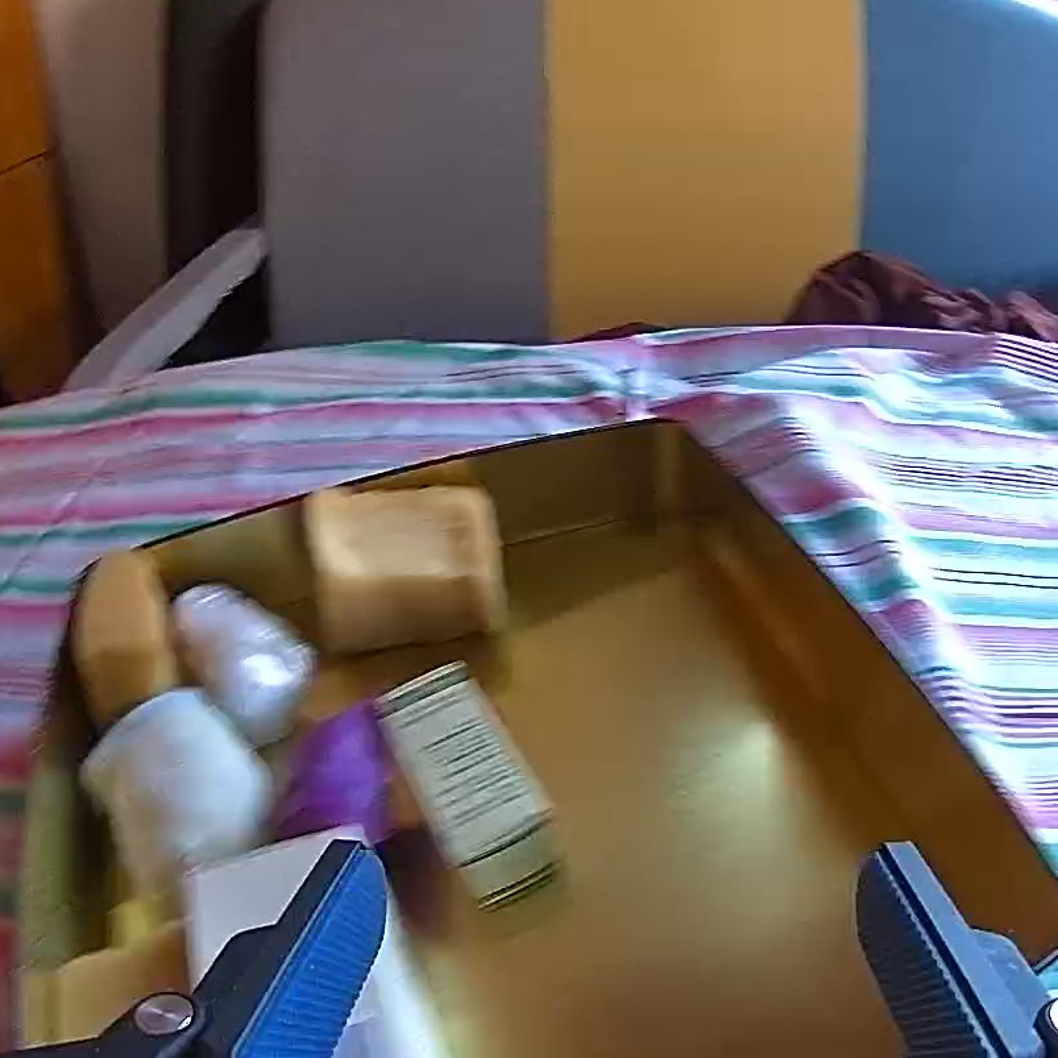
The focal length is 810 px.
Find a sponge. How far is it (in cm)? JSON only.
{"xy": [406, 564], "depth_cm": 29.9}
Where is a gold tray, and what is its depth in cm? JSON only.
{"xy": [720, 737], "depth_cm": 29.3}
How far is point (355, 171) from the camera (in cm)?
85.1
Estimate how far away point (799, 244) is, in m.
0.900
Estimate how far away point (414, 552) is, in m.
0.303
